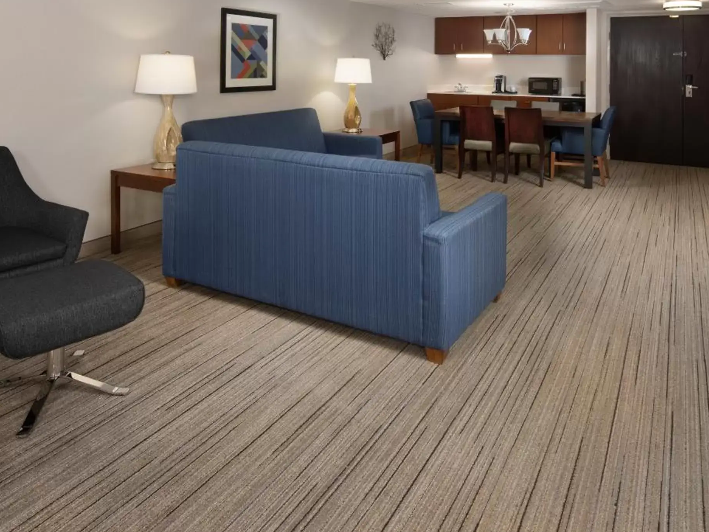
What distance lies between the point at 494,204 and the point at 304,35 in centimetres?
370

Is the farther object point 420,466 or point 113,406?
point 113,406

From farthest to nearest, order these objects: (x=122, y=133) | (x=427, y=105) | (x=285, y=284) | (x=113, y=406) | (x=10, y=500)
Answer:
(x=427, y=105)
(x=122, y=133)
(x=285, y=284)
(x=113, y=406)
(x=10, y=500)

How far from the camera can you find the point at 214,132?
15.4 feet

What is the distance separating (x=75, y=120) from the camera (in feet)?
13.7

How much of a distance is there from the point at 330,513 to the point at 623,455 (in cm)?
97

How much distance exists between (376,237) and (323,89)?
4.08 meters

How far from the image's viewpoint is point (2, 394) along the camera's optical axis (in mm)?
2653

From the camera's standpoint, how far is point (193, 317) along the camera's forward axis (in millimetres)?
3408

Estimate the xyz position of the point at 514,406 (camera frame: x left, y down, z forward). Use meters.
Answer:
(-0.60, 0.52, 2.48)

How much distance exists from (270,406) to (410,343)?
768 mm

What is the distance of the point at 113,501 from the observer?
2.00 m

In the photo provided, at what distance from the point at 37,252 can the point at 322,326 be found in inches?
53.8

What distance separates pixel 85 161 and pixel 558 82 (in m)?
6.20

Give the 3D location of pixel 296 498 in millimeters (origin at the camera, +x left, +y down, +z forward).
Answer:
(166, 677, 1984)

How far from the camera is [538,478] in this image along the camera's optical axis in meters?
2.05

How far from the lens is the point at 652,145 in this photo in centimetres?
824

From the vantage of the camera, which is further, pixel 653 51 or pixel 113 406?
pixel 653 51

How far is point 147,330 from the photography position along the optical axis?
127 inches

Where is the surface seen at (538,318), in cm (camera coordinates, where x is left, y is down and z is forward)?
(-93, 26, 332)

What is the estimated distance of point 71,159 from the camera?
4202 mm

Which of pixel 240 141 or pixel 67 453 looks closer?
pixel 67 453

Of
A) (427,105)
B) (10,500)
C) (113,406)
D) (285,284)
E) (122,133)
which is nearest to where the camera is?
(10,500)
